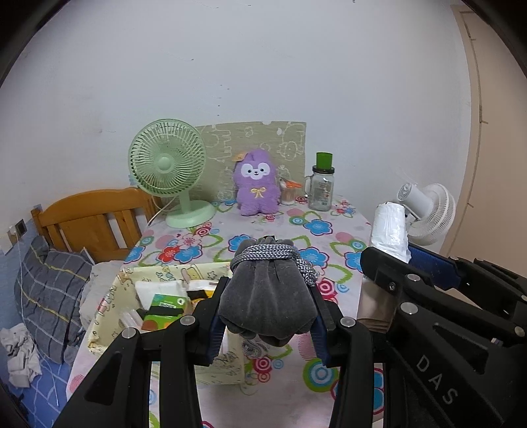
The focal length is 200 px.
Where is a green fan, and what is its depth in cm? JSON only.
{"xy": [168, 165], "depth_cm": 43.8}
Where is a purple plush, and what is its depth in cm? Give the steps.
Pixel: (255, 183)
Edges: (236, 185), (276, 180)
Size in pixels = √((276 − 236)² + (185 − 180)²) = 40 px
True size ≈ 13.0 cm
Depth = focal length × true size ÷ size in pixels = 200 × 13.0 ÷ 40 = 65.0 cm
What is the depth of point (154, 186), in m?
0.467
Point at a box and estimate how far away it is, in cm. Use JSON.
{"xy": [109, 306], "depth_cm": 21.2}
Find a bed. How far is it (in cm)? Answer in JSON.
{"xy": [90, 226], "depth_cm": 68.0}
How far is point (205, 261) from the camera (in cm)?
44.6
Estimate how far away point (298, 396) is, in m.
0.195
